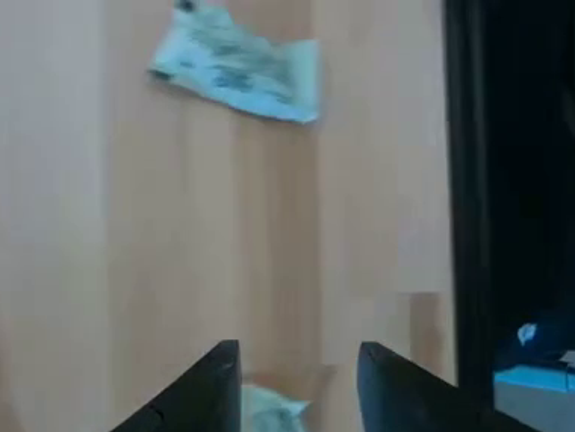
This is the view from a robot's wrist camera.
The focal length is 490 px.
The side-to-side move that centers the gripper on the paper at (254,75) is 1.1 cm to the left.
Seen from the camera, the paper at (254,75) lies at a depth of 17.3 cm.
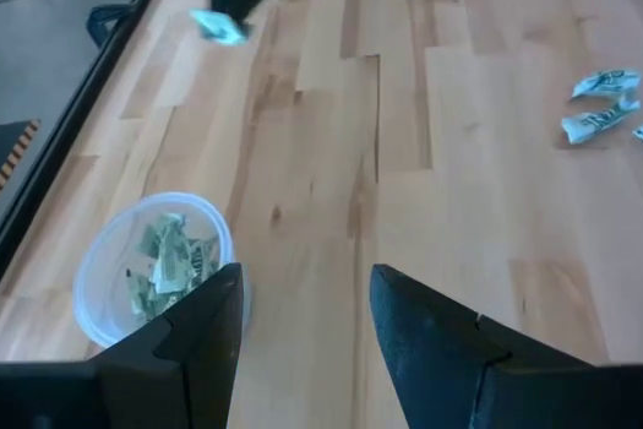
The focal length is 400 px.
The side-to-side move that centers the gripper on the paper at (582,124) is 22.3 cm to the right.
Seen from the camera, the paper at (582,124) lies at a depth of 29.6 cm.
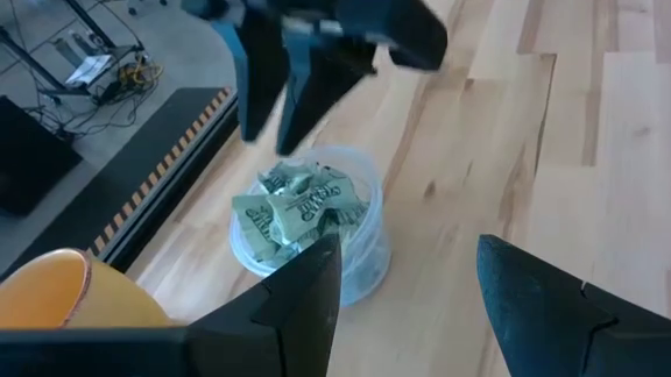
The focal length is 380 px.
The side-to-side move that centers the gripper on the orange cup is 23.5 cm to the left.
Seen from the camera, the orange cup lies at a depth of 26.9 cm.
